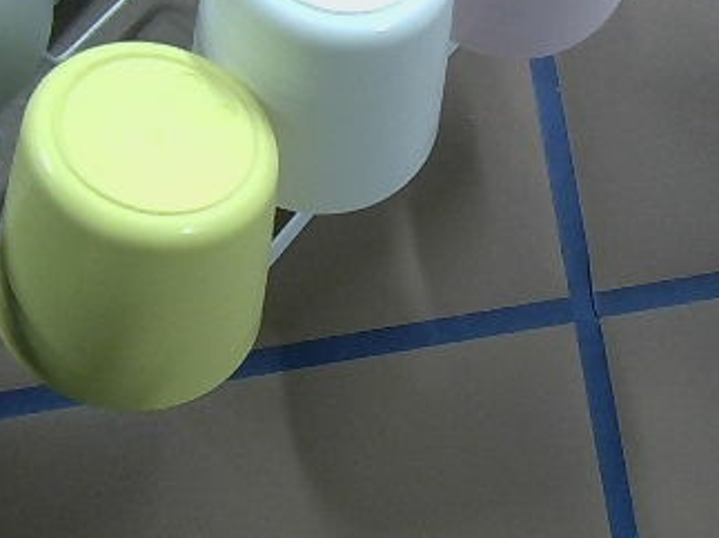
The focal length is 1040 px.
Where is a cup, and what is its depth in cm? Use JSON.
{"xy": [141, 198], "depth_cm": 23.2}
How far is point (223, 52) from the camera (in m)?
0.253
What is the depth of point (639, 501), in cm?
38.6
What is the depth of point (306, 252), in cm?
38.7
